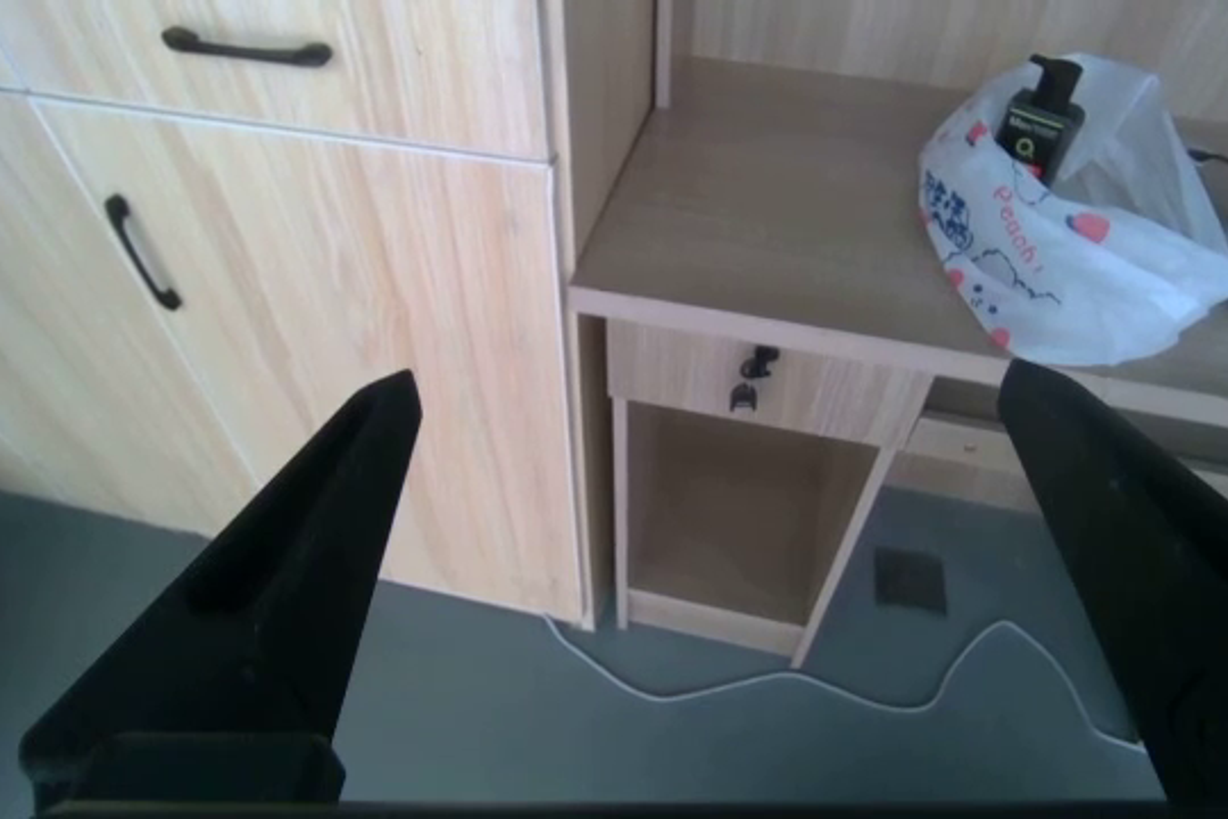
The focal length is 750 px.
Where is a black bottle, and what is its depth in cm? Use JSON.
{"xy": [1042, 114], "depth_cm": 62.4}
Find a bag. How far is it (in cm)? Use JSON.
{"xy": [1088, 265], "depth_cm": 52.1}
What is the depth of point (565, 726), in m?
1.03
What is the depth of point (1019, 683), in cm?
107.3
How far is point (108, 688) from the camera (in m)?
0.07
